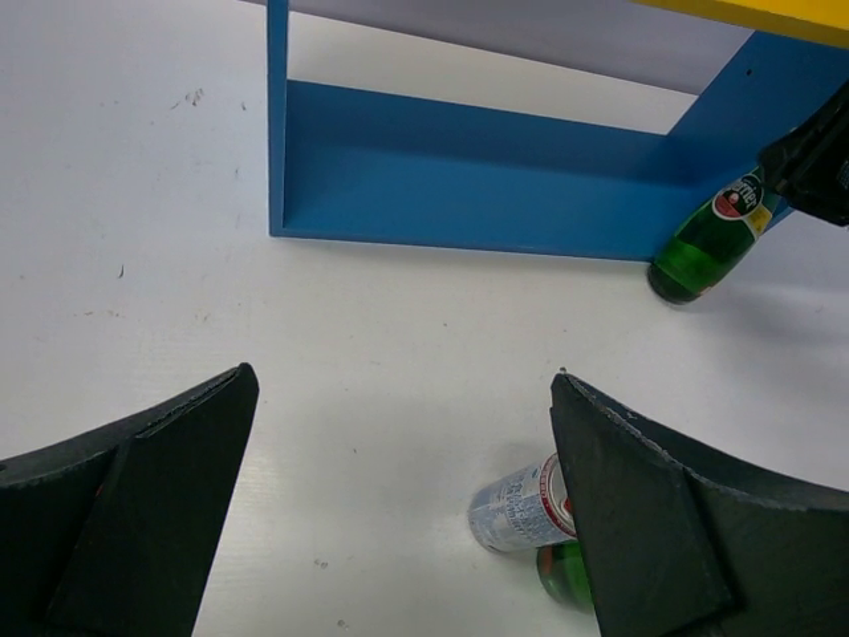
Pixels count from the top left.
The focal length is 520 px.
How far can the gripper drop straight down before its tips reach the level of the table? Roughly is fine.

27 cm

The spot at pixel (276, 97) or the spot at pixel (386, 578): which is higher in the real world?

The spot at pixel (276, 97)

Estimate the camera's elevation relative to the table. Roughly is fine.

41 cm

